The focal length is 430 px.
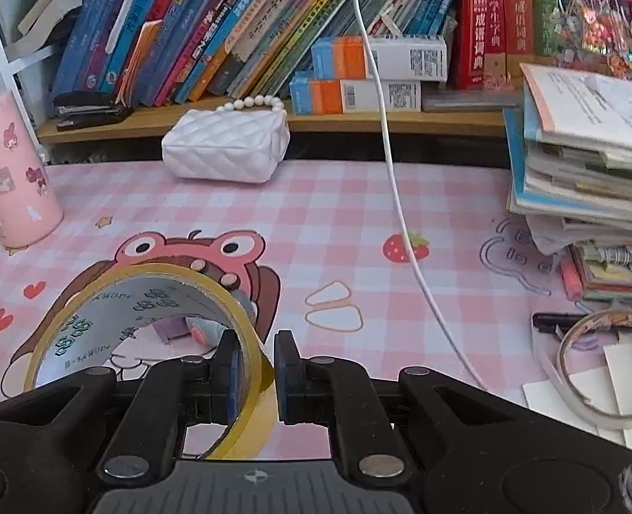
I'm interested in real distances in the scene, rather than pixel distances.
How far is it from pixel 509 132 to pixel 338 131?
20.5 centimetres

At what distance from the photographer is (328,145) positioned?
0.49m

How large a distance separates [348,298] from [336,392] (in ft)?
0.75

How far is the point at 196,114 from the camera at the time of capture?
1.504ft

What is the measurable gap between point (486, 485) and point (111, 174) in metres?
0.55

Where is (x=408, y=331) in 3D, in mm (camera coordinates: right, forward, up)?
(62, 284, -50)

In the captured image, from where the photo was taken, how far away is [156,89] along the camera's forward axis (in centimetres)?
54.8

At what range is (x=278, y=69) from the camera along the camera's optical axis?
1.638 ft

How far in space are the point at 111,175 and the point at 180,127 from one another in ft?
0.44

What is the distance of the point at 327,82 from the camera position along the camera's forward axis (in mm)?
449

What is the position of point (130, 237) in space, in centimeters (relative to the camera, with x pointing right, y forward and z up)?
(-17.8, 39.3, 1.8)

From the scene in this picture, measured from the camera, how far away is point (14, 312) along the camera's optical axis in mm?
320

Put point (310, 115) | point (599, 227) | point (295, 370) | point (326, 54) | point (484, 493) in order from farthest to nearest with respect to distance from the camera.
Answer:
point (310, 115) → point (326, 54) → point (599, 227) → point (295, 370) → point (484, 493)

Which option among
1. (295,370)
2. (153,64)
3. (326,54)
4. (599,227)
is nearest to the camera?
(295,370)

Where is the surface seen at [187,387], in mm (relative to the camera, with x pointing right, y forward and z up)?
(-28, 89, -29)

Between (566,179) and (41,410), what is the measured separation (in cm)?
29.4

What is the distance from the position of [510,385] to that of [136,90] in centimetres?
58.2

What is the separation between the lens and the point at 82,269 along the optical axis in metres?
0.36

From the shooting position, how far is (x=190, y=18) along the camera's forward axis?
0.48m

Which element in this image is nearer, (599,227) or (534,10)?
(599,227)

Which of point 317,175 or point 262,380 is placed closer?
point 262,380

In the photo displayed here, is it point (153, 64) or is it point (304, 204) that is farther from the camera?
point (153, 64)

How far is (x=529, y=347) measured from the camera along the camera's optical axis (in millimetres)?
260
